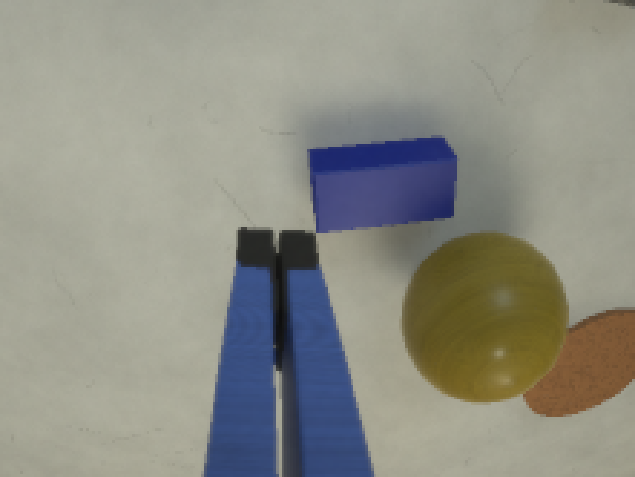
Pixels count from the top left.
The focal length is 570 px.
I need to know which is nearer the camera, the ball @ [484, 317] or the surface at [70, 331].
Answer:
ball @ [484, 317]
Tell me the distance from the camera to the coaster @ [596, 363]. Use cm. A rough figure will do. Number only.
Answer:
30
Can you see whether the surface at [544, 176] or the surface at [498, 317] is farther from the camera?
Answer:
surface at [544, 176]
